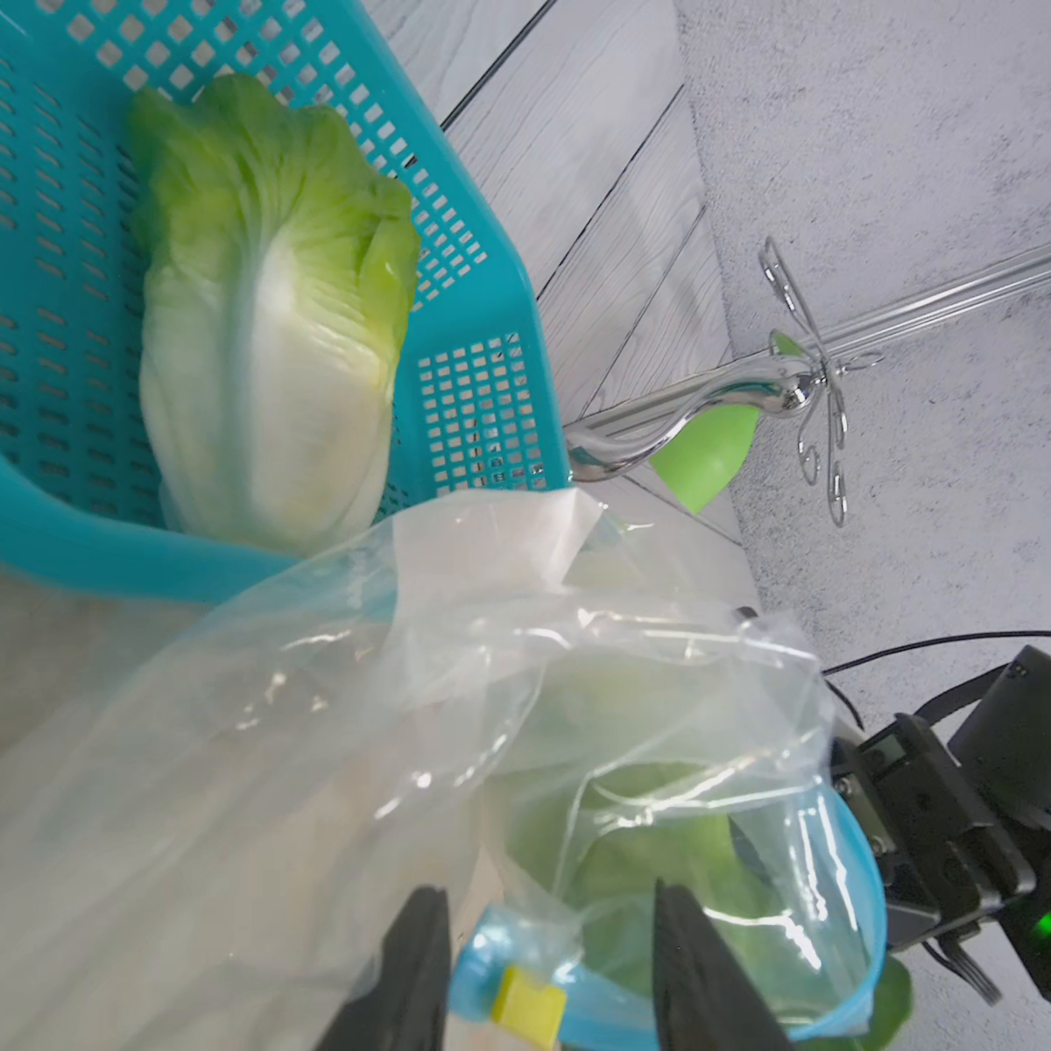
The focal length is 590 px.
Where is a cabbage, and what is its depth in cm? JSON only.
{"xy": [273, 228], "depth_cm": 20.2}
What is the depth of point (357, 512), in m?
0.214
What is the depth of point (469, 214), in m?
0.323
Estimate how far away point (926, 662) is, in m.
0.668
